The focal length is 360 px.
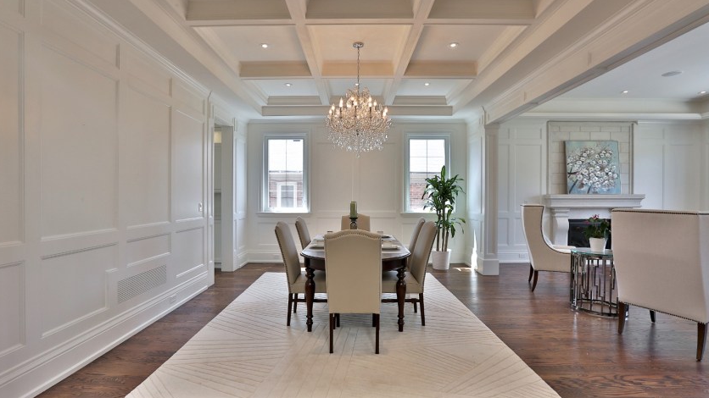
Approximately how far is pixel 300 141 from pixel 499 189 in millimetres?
3799

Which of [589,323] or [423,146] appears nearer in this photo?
[589,323]

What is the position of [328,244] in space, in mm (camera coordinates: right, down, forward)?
(-202, 353, 2767)

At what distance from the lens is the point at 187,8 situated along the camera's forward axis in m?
3.13

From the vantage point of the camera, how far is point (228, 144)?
233 inches

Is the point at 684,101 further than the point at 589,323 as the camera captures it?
Yes

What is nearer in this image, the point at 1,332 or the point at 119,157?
the point at 1,332

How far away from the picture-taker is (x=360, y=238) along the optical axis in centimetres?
275

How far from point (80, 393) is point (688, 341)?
15.3ft

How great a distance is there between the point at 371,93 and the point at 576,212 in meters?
4.29

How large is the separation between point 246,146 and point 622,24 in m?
5.66

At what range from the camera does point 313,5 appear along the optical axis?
3120 millimetres

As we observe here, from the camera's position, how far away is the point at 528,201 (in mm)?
6606

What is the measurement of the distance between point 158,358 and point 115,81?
2264 millimetres

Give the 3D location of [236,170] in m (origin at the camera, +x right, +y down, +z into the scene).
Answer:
(-2.01, -0.48, 6.05)

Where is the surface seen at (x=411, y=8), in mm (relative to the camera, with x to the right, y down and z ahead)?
(497, -1656, 3110)

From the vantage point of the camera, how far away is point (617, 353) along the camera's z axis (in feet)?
9.35

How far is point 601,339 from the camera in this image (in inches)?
123

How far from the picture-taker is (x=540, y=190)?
6.61 meters

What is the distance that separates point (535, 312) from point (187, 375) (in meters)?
3.40

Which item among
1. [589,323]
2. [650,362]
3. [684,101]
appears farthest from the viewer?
[684,101]

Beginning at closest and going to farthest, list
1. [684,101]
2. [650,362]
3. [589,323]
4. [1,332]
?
[1,332] → [650,362] → [589,323] → [684,101]

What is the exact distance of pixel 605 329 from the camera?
3.38 m
